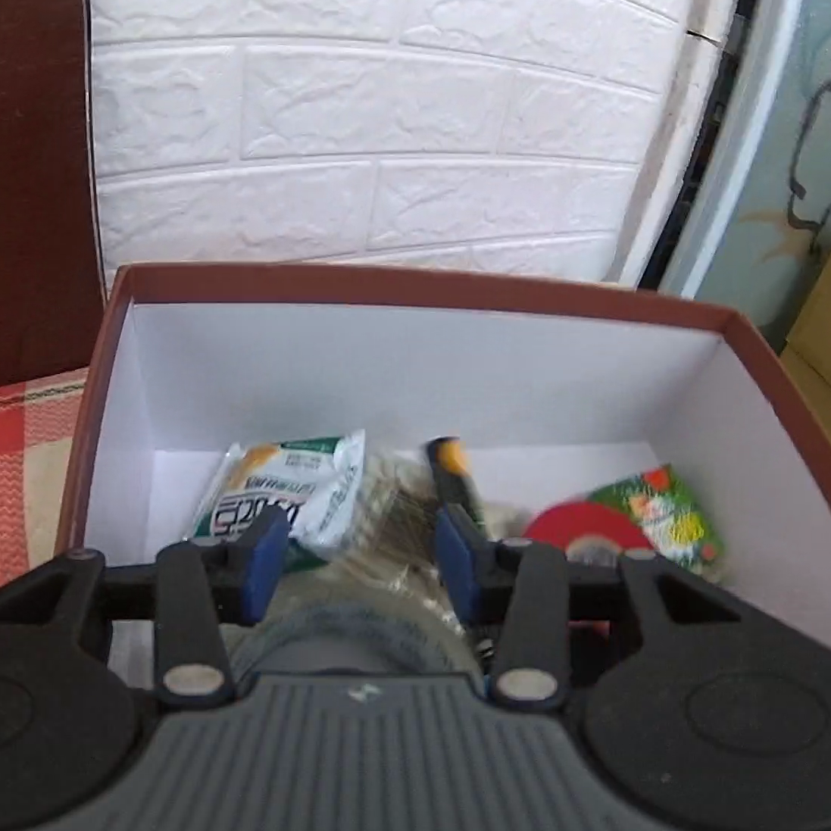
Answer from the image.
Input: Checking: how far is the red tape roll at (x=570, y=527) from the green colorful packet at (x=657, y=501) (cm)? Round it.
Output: 7 cm.
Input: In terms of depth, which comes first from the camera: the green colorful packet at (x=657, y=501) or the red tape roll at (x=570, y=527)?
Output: The red tape roll.
